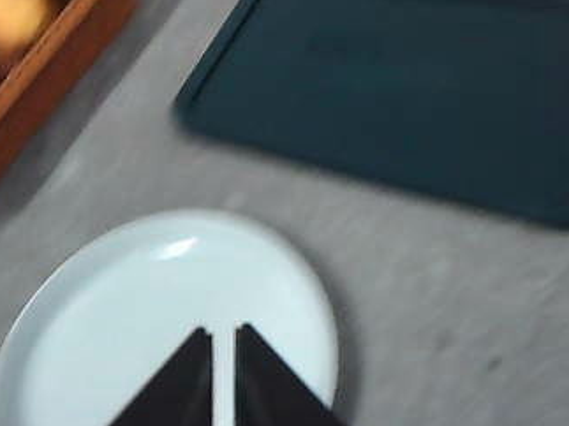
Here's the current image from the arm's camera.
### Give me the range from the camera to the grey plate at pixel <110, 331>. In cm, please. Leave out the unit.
43.8

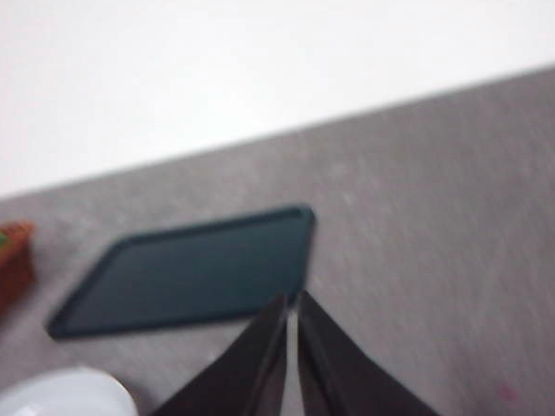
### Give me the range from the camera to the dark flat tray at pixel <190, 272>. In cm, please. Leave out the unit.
44.0

